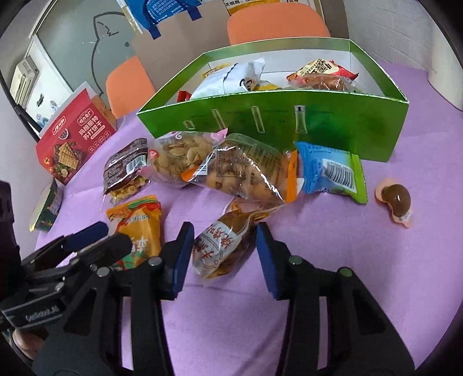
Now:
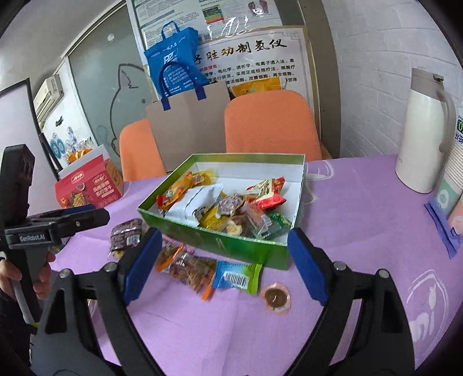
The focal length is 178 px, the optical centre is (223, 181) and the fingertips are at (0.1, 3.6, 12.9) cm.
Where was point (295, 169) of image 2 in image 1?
[342, 56]
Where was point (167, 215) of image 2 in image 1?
[193, 97]
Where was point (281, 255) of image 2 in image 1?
[394, 126]
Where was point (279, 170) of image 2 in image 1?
[323, 56]
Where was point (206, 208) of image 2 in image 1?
[252, 83]
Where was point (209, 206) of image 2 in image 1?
[255, 82]
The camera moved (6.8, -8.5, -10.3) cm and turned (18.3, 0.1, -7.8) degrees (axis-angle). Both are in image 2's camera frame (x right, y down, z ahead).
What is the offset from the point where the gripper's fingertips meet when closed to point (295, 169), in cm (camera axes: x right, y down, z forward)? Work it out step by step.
Match in image 1: (342, 56)
Lens distortion: too large to triangulate
Depth ≈ 34.5 cm
Right of the camera ≈ 14.7 cm
Down from the camera ≈ -2.5 cm
From the fingertips = (right, down, depth) - fingertips = (14.7, -2.5, 34.5) - (0.1, 3.6, 12.9) = (14.6, -6.1, 21.6) cm
Between the fingers? no
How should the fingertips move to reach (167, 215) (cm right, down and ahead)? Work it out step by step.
Match in image 1: (193, 97)
Lens distortion: too large to triangulate
Depth ≈ 29.4 cm
Right of the camera ≈ -9.7 cm
Down from the camera ≈ 5.8 cm
From the fingertips = (right, down, depth) - fingertips = (-9.7, 5.8, 29.4) - (0.1, 3.6, 12.9) = (-9.8, 2.2, 16.5) cm
Between the fingers? no
